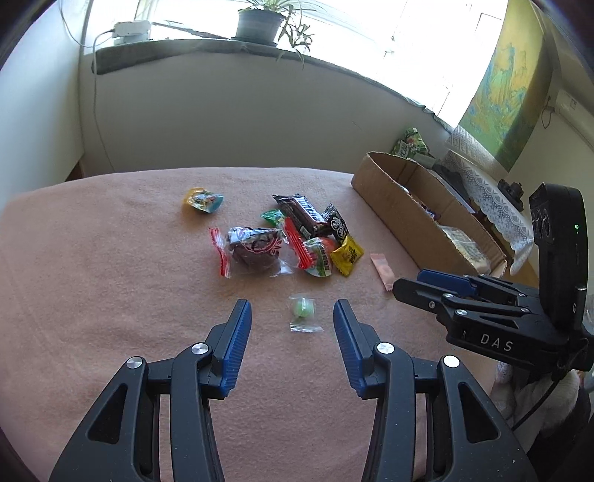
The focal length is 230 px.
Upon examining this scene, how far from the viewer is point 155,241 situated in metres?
0.19

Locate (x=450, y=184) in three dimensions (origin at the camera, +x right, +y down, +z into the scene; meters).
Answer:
(0.742, -0.292, 0.862)

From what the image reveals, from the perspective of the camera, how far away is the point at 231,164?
70.3 centimetres

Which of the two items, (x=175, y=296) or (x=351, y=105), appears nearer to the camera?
(x=175, y=296)

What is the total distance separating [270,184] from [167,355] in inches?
9.35

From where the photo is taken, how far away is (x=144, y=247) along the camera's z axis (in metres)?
0.18

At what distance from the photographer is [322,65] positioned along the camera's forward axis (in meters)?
0.53

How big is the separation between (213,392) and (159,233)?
178 mm

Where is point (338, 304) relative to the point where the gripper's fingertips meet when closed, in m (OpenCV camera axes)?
(0.023, -0.005, -0.017)

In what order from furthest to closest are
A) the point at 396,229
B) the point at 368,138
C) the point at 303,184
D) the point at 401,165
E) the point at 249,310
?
1. the point at 368,138
2. the point at 401,165
3. the point at 303,184
4. the point at 396,229
5. the point at 249,310

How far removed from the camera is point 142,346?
125 millimetres

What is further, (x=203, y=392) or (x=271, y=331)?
(x=271, y=331)

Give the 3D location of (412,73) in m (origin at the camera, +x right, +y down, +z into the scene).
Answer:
(0.976, -1.412, 1.275)

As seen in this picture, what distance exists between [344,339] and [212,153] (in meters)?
0.70

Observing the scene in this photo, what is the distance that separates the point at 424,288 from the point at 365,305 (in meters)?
0.07

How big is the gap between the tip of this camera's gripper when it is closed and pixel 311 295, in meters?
0.07

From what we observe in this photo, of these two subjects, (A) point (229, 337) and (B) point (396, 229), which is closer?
(A) point (229, 337)

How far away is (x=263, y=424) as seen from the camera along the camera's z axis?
0.12 m

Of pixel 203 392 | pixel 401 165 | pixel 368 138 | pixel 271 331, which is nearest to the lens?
pixel 203 392

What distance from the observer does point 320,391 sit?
142 mm

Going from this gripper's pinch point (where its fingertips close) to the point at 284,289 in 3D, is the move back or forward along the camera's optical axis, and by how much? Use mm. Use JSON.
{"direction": "forward", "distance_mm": 66}

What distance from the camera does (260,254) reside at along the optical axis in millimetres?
185

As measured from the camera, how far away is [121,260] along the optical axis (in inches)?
6.40

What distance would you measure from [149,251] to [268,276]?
11.3 centimetres

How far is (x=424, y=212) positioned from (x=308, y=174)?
0.18 m

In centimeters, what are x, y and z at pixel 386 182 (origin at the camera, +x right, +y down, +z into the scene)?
(12.4, -8.5, 27.7)

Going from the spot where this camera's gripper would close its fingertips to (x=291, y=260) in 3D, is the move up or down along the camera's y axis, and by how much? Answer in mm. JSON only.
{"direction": "up", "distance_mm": 22}
